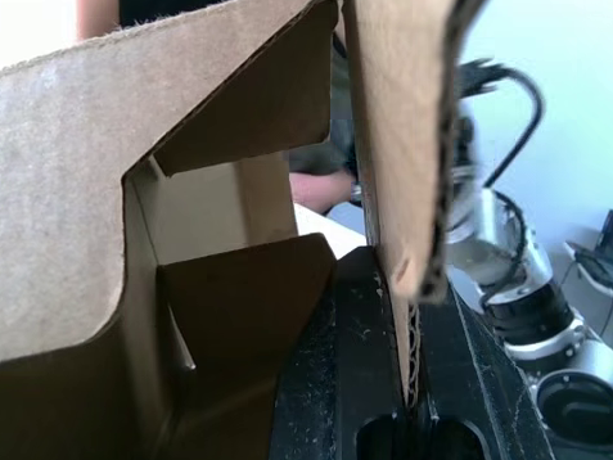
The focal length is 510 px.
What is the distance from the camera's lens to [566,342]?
1.203 ft

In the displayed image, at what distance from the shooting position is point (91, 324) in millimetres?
56

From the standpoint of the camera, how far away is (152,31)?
0.214 ft

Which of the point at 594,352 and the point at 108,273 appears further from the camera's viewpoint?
the point at 594,352

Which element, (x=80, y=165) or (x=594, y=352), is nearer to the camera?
(x=80, y=165)

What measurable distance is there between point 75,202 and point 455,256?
0.320m

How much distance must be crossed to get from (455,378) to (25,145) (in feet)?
0.196

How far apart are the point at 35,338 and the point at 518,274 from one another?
1.165 feet

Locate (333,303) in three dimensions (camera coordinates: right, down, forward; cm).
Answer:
(0.4, 1.1, 7.3)

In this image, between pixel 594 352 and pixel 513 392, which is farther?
pixel 594 352

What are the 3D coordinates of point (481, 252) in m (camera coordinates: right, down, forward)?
(0.121, 0.015, 0.345)

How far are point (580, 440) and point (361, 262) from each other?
0.377 metres

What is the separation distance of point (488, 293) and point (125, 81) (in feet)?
1.185

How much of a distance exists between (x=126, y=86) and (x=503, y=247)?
0.329 m

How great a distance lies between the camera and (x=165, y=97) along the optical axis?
0.200 ft

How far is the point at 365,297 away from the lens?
2.89 inches

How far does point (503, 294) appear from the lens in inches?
14.73

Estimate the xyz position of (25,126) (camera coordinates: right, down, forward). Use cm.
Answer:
(-3.5, -1.3, 6.3)

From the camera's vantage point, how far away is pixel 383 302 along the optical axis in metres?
0.072

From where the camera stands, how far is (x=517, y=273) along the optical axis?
1.180ft

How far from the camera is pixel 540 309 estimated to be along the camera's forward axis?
367mm
